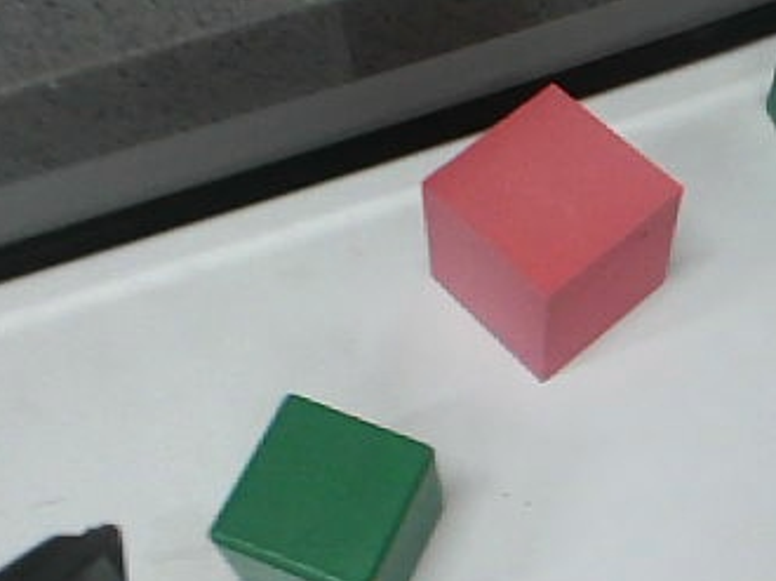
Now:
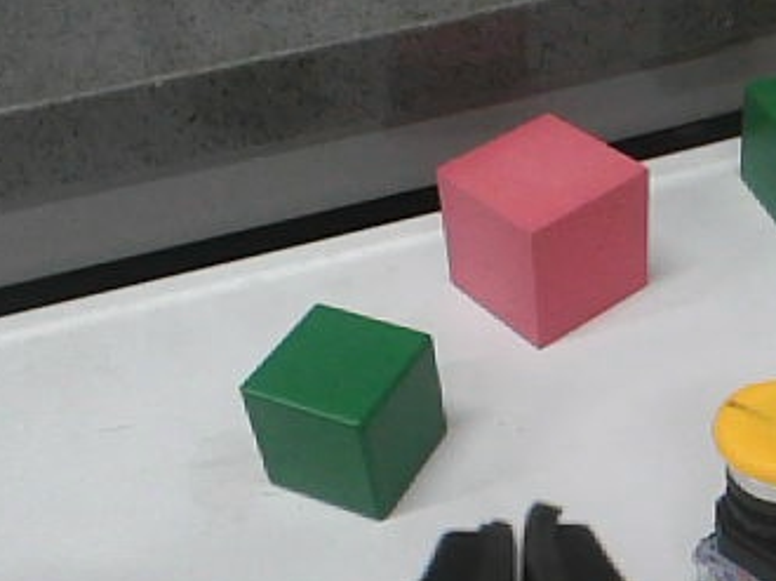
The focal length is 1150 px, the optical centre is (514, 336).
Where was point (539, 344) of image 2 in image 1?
[542, 375]
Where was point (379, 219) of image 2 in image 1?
[341, 168]
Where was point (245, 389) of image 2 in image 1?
[217, 532]
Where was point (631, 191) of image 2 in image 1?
[657, 219]
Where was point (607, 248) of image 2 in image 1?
[626, 273]
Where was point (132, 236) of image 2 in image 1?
[30, 219]
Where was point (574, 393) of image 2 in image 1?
[587, 447]
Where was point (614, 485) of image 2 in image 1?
out of view
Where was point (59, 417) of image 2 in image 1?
out of view
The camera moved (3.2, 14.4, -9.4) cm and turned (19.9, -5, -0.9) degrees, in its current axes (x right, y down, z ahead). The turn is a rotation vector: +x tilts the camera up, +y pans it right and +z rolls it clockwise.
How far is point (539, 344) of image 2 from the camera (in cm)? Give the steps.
In image 1: (542, 375)
Lens distortion: small
Without the rotation = (542, 375) rotated by (-19.9, 5, 0.9) degrees = (646, 800)
Parallax in y = 800 - 344 = 456 px
Pixels from centre = 800 - 336 = 464 px
Depth = (focal length * move down - pixels from centre * move ahead) / parallax = (1150 * 14.4 - 464 * (-9.4)) / 456 = (16560 - (-4361.6)) / 456 = 20921.6 / 456 = 45.9 cm
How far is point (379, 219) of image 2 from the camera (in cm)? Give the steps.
In image 1: (341, 168)
Lens distortion: small
Without the rotation = (341, 168) rotated by (-19.9, 5, 0.9) degrees = (442, 570)
Parallax in y = 570 - 219 = 351 px
Pixels from centre = 570 - 336 = 234 px
Depth = (focal length * move down - pixels from centre * move ahead) / parallax = (1150 * 14.4 - 234 * (-9.4)) / 351 = (16560 - (-2199.6)) / 351 = 18759.6 / 351 = 53.4 cm
